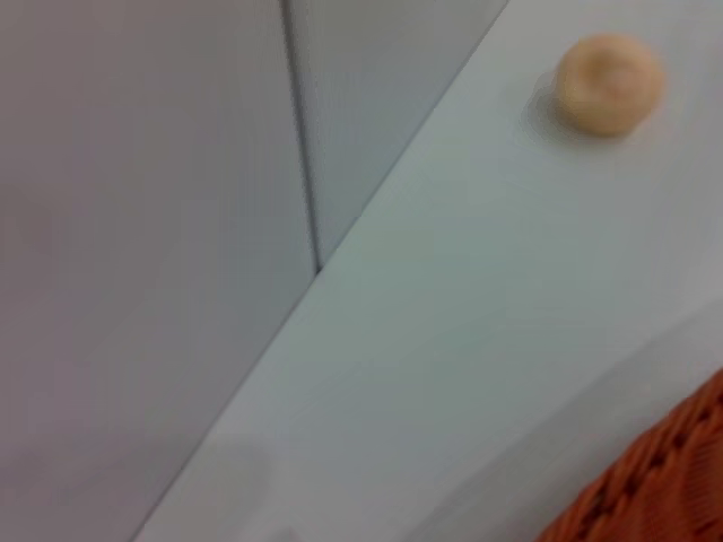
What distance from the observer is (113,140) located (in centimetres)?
17.7

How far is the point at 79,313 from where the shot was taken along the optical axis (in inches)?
7.84

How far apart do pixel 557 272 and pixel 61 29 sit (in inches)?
11.68

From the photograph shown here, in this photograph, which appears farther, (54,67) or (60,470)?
(60,470)

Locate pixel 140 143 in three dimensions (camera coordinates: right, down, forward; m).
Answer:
(-0.058, -0.035, 0.188)

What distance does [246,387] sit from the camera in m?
0.350

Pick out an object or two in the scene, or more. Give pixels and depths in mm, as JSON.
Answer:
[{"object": "small round pale-tan pastry", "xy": [610, 82], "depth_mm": 407}]

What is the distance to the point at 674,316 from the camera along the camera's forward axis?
0.366 m

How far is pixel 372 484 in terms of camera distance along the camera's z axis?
324 mm

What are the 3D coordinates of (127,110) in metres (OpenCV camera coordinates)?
(-0.058, -0.042, 0.177)

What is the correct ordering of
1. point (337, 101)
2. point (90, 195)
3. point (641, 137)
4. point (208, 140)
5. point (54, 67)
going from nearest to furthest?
point (54, 67) → point (90, 195) → point (208, 140) → point (337, 101) → point (641, 137)

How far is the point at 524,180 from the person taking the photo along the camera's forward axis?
41.5cm

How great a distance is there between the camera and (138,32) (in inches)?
6.60

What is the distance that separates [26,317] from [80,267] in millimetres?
19

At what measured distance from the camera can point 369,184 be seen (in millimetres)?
396

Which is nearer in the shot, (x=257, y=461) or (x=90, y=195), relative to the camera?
(x=90, y=195)

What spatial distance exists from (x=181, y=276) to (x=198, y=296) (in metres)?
0.021

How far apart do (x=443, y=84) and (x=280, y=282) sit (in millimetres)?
188
